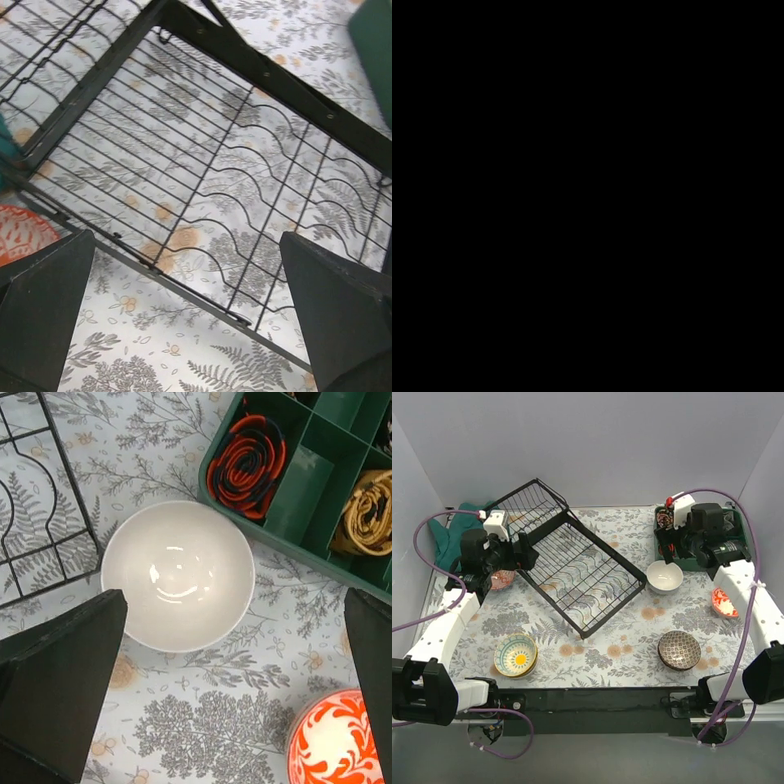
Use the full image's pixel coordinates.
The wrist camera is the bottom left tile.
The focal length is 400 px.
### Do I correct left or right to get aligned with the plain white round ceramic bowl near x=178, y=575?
The side of the gripper that the plain white round ceramic bowl near x=178, y=575 is on is the left.

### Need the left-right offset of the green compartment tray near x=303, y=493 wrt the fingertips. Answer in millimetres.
The off-center distance of the green compartment tray near x=303, y=493 from the gripper centerline is 67mm right.

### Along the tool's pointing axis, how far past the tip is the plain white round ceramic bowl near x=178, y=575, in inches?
The fingertips would come level with the plain white round ceramic bowl near x=178, y=575 after a forward move of 5.2in.

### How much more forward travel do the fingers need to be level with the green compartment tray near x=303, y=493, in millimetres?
The along-axis distance from the fingertips to the green compartment tray near x=303, y=493 works out to 215mm.

